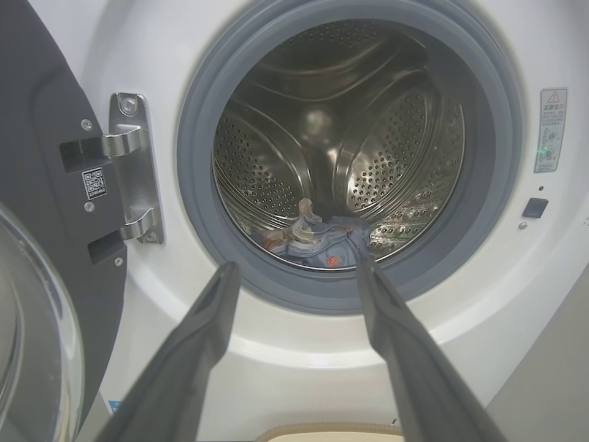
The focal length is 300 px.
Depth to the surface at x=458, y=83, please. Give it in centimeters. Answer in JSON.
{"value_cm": 27.7}
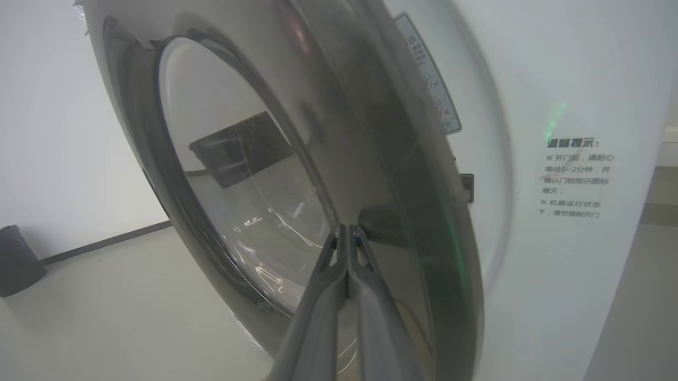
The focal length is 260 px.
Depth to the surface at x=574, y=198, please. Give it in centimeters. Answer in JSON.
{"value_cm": 14.4}
